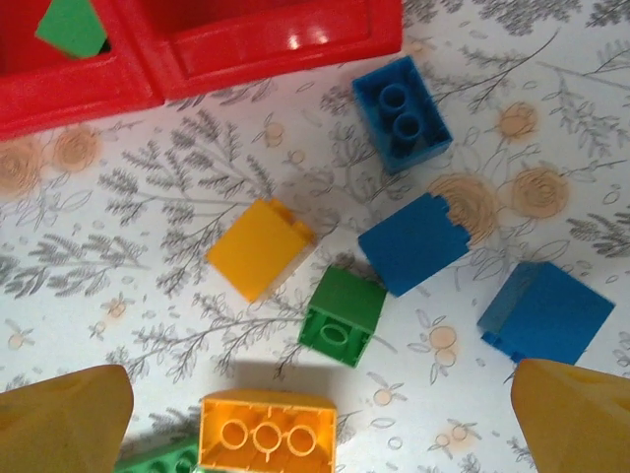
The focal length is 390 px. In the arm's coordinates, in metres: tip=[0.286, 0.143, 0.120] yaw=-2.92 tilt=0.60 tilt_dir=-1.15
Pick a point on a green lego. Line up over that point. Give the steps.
Green lego: pixel (346, 303)
Spot straight below the gripper: (345, 338)
Gap right in the picture ≈ 0.001 m
Gap up in the picture ≈ 0.016 m
Picture right, in the arm's axes = (cos(yaw), sin(yaw)) = (cos(-2.92), sin(-2.92)) = (-0.976, -0.220)
Picture up, in the arm's axes = (-sin(yaw), cos(yaw)) = (0.220, -0.976)
Move = gap right × picture right + gap up × picture up = 0.001 × (-0.976, -0.220) + 0.016 × (0.220, -0.976) = (0.003, -0.016) m
Goal = tip + move = (0.286, 0.143) + (0.003, -0.016) = (0.289, 0.127) m
Length of the move = √(0.003² + (-0.016)²) = 0.016 m
Lined up before moving (within 0.02 m)? 0.016 < 0.02, so yes
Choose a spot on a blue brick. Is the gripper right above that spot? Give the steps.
Blue brick: pixel (409, 133)
Spot straight below the gripper: (345, 338)
Gap right in the picture ≈ 0.034 m
Gap up in the picture ≈ 0.100 m
Picture right, in the arm's axes = (cos(yaw), sin(yaw)) = (cos(-2.92), sin(-2.92)) = (-0.976, -0.220)
Picture up, in the arm's axes = (-sin(yaw), cos(yaw)) = (0.220, -0.976)
Move = gap right × picture right + gap up × picture up = 0.034 × (-0.976, -0.220) + 0.100 × (0.220, -0.976) = (-0.011, -0.105) m
Goal = tip + move = (0.286, 0.143) + (-0.011, -0.105) = (0.275, 0.038) m
Length of the move = √((-0.011)² + (-0.105)²) = 0.106 m
Lined up (within 0.02 m)? 0.106 ≥ 0.02, so no
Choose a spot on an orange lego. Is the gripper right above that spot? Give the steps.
Orange lego: pixel (254, 431)
Spot straight below the gripper: (345, 338)
Gap right in the picture ≈ -0.043 m
Gap up in the picture ≈ -0.042 m
Picture right, in the arm's axes = (cos(yaw), sin(yaw)) = (cos(-2.92), sin(-2.92)) = (-0.976, -0.220)
Picture up, in the arm's axes = (-sin(yaw), cos(yaw)) = (0.220, -0.976)
Move = gap right × picture right + gap up × picture up = -0.043 × (-0.976, -0.220) + (-0.042) × (0.220, -0.976) = (0.033, 0.050) m
Goal = tip + move = (0.286, 0.143) + (0.033, 0.050) = (0.319, 0.193) m
Length of the move = √(0.033² + 0.050²) = 0.060 m
Lined up (within 0.02 m)? 0.060 ≥ 0.02, so no
